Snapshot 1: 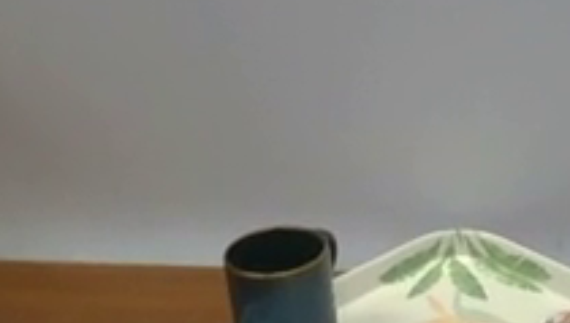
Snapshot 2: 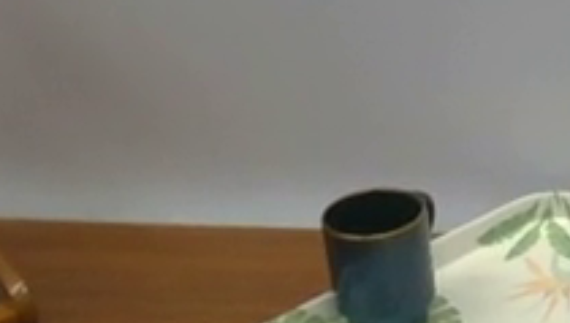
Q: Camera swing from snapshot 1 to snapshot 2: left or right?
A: left
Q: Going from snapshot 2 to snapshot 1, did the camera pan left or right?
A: right
